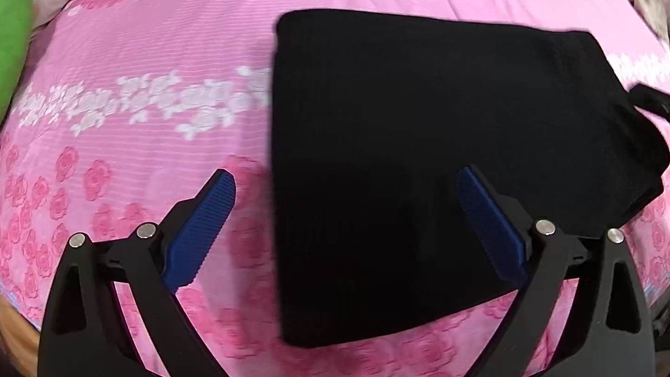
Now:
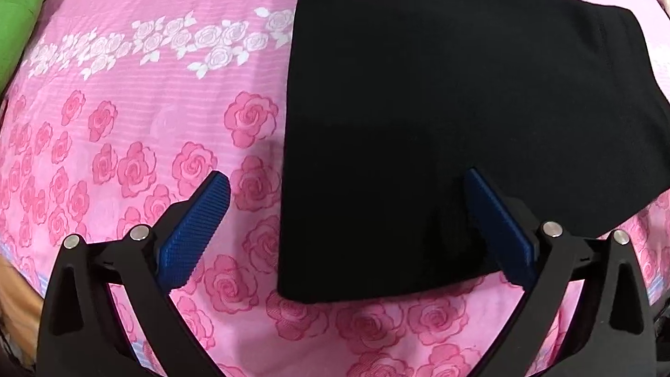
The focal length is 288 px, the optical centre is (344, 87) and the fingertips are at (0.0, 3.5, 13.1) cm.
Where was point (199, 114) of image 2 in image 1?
[191, 177]
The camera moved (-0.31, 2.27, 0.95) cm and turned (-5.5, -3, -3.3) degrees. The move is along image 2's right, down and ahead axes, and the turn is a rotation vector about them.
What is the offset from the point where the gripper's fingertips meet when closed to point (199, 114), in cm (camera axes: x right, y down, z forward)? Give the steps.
Match in image 1: (191, 177)
Lens distortion: too large to triangulate
Depth by eye ≈ 18.3 cm
Right of the camera ≈ -10.2 cm
Down from the camera ≈ 1.9 cm
From the fingertips = (right, down, depth) − fingertips = (-10.2, 1.9, 18.3) − (0.0, 3.5, 13.1) = (-10.2, -1.6, 5.2) cm
Between the fingers? no
